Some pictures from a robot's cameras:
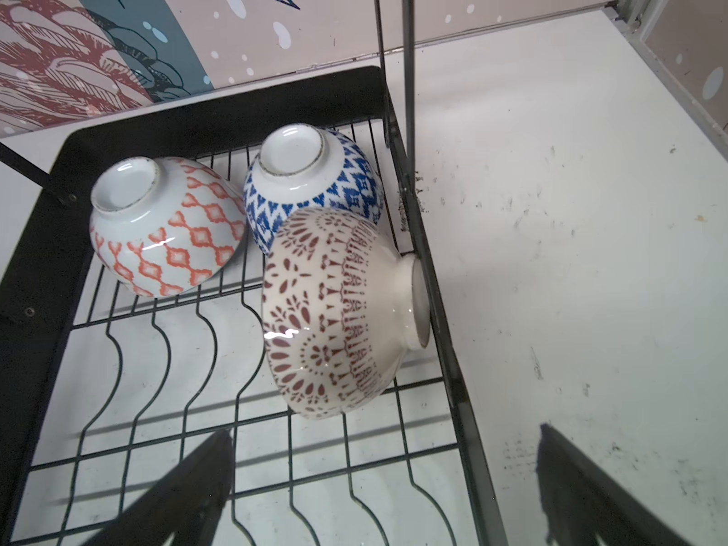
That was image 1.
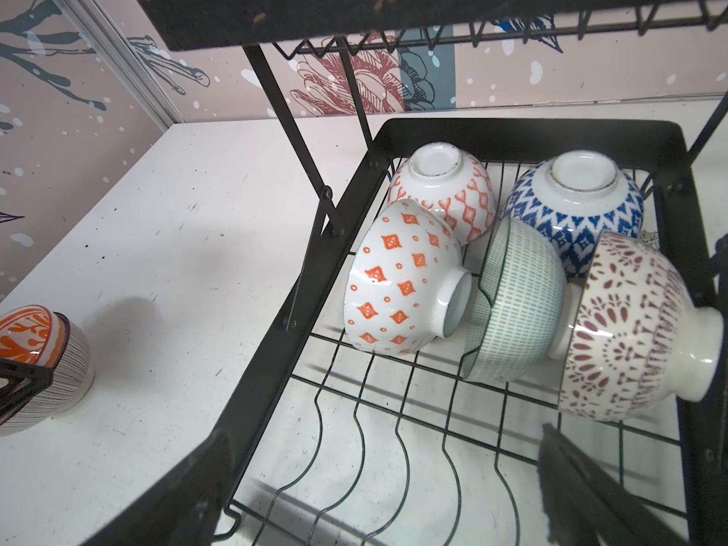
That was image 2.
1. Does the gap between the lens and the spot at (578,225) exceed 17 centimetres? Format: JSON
{"estimate": true}
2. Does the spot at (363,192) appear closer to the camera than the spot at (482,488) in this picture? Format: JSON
{"estimate": false}
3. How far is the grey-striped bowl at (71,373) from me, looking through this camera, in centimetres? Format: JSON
{"estimate_cm": 32.1}
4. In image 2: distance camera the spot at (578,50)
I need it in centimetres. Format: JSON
{"estimate_cm": 37.9}
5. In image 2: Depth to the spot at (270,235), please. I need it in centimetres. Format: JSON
{"estimate_cm": 41.6}
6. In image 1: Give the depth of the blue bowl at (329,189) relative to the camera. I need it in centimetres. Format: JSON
{"estimate_cm": 21.4}
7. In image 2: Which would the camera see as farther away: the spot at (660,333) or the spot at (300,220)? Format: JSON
{"estimate": "spot at (300,220)"}
